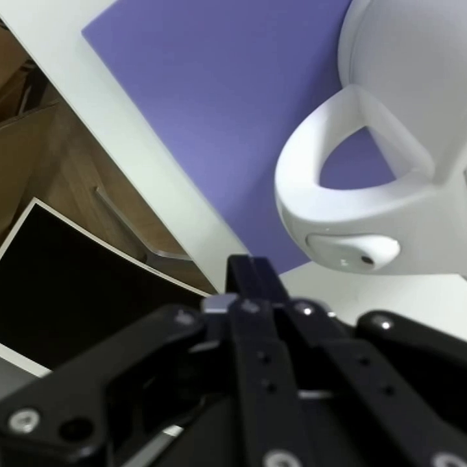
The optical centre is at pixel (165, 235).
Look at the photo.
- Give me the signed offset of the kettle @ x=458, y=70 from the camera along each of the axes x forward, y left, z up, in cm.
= [17.0, -10.5, 5.9]
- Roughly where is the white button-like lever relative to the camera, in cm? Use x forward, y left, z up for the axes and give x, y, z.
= [19.2, -7.6, -0.7]
